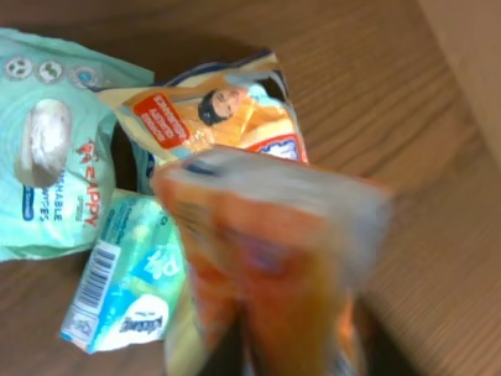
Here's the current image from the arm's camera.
Q: If an object sitting exactly at the photo's centre swapped places with the green pack at x=31, y=223, which way would that object move, left or right?
A: left
Q: A scan reads the image's pixels row by row starting from the top. Which does it reach first, the green pack at x=31, y=223 or the red label at x=155, y=110?
A: the red label
Q: Which way should a virtual pan shift the view, right or left, so that the red label at x=155, y=110 drifts toward the edge?
A: right
Q: In Hebrew reading order, which of the red label at x=155, y=110 or the green pack at x=31, y=223 would be read last?
A: the green pack
